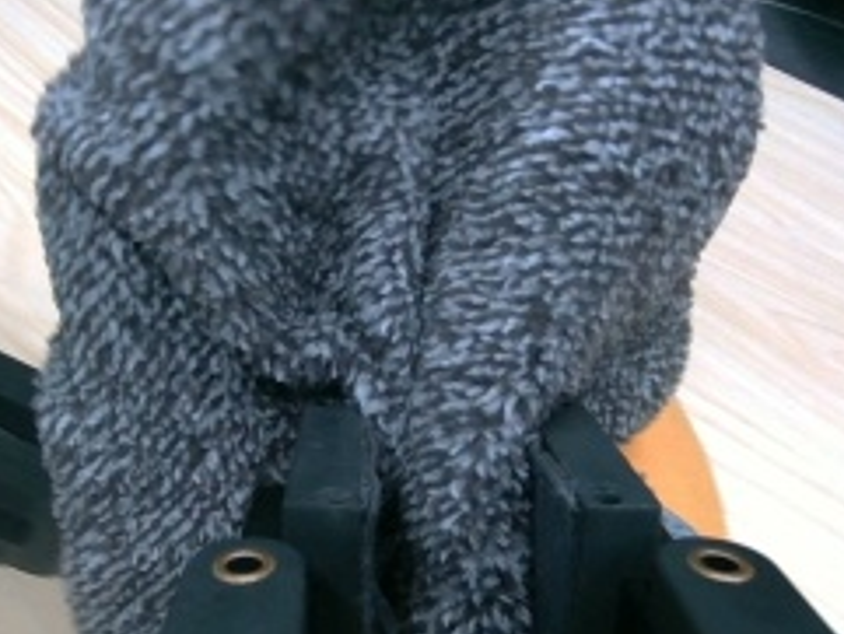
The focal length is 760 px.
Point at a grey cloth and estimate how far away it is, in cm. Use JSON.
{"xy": [393, 173], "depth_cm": 8.8}
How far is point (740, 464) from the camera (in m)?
0.254
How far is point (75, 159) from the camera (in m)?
0.081
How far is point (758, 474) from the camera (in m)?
0.252
